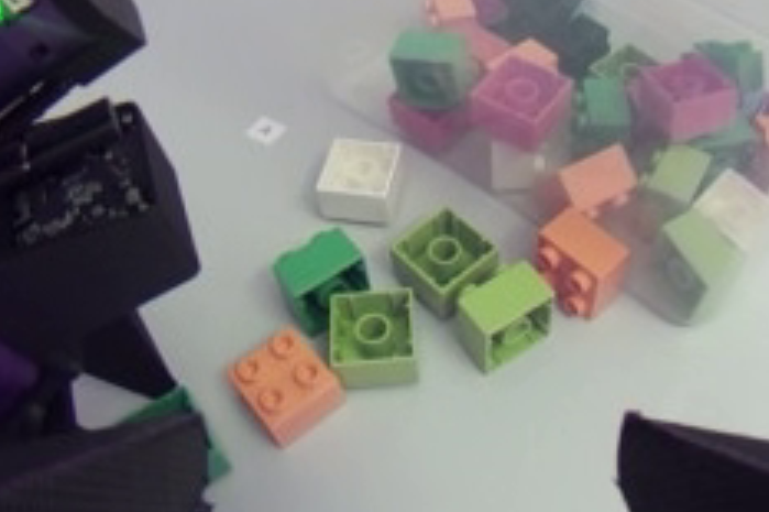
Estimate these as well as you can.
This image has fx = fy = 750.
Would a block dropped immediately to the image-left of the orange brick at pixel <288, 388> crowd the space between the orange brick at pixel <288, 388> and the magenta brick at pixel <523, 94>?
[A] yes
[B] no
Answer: [B] no
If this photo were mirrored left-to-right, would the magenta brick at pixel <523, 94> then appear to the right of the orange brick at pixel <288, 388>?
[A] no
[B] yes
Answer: [A] no
